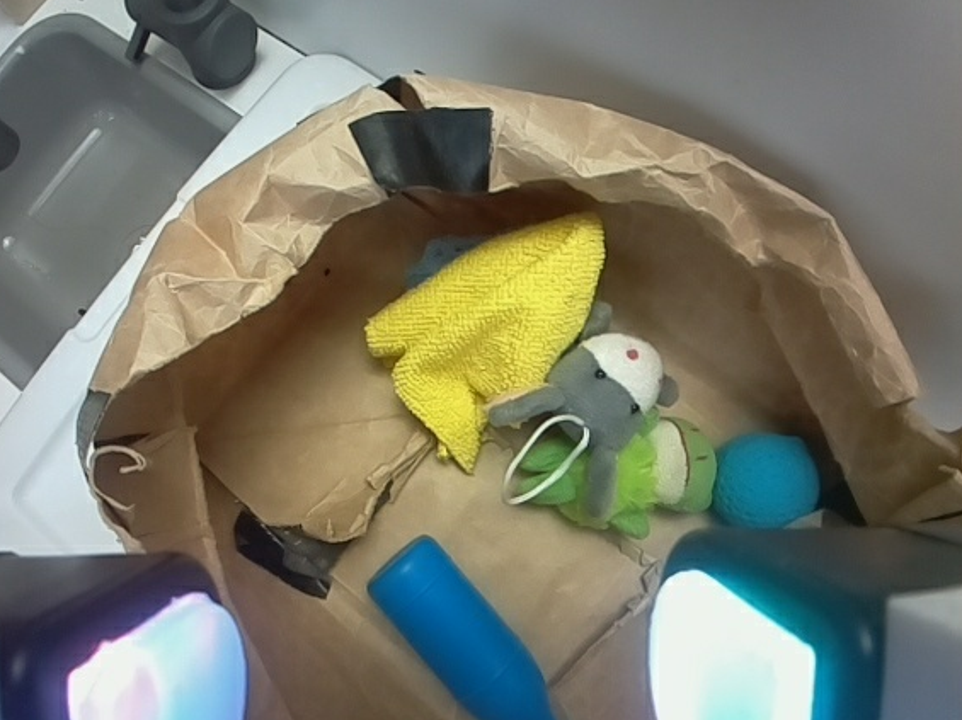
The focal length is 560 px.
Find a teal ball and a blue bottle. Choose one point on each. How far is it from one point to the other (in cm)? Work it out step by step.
Teal ball: pixel (765, 479), depth ≈ 20.4 cm
Blue bottle: pixel (469, 645), depth ≈ 20.4 cm
Difference across the image ≈ 12.6 cm
Depth difference = 20.4 - 20.4 = 0.0 cm
Total distance = √(difference across the image² + depth difference²) = √(12.6² + 0.0²) = 12.6 cm
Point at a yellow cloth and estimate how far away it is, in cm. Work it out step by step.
Pixel: (492, 324)
Edge pixels: (404, 406), (603, 267)
Span in pixels = √((603 - 404)² + (406 - 267)²) = 243 px
Physical span ≈ 8.7 cm
Distance = focal length × physical span / span in pixels = 560 × 8.7 / 243 = 20.0 cm
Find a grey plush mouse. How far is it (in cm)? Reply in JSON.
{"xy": [603, 390], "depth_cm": 19.1}
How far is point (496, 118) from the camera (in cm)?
15.5
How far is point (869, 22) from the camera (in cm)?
12.2
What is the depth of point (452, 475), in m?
0.241
